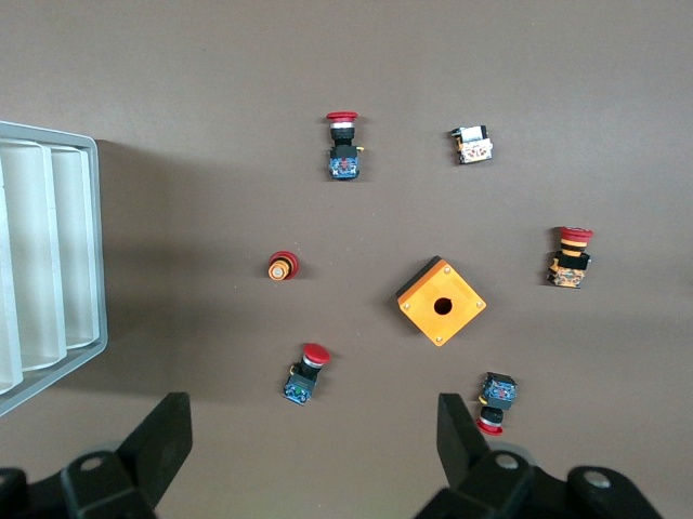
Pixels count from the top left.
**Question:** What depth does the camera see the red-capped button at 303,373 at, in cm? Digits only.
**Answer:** 55.8

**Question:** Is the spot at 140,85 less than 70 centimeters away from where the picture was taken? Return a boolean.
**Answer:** true

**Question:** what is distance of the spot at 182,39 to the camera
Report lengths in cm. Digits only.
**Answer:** 50.5

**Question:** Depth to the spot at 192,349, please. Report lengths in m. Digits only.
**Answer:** 0.582

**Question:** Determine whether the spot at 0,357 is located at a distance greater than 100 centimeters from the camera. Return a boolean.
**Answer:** false

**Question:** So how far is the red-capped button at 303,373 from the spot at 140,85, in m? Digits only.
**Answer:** 0.420

